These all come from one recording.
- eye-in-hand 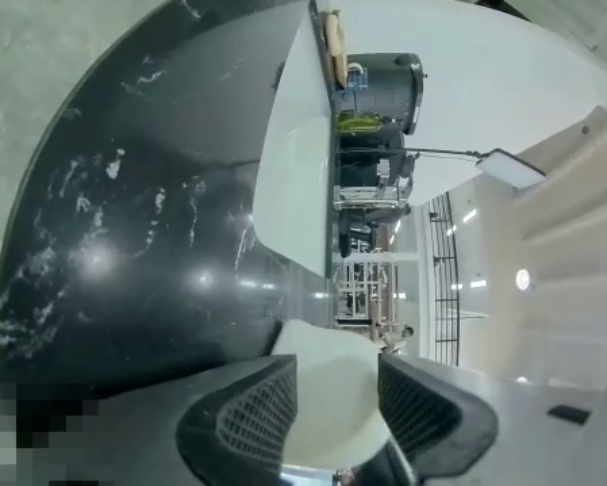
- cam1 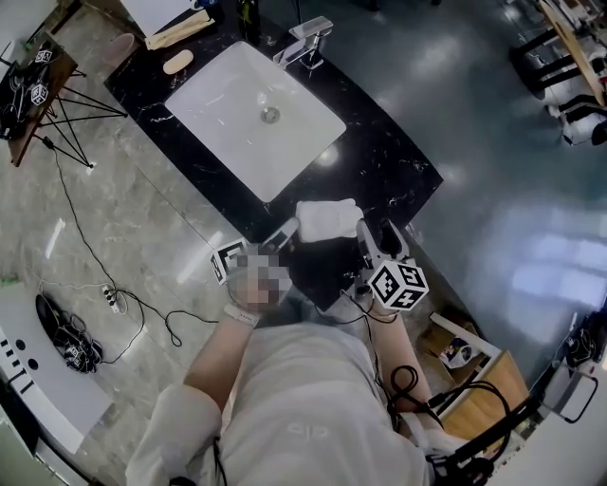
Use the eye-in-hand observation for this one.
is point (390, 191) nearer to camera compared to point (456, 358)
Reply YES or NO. YES.
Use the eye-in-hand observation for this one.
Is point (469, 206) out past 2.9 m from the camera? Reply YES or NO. YES.
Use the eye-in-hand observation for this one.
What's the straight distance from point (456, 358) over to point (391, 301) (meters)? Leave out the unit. 2.77
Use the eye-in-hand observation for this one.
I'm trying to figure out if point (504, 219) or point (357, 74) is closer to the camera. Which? point (357, 74)
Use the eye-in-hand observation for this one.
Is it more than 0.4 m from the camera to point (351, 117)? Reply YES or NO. YES.
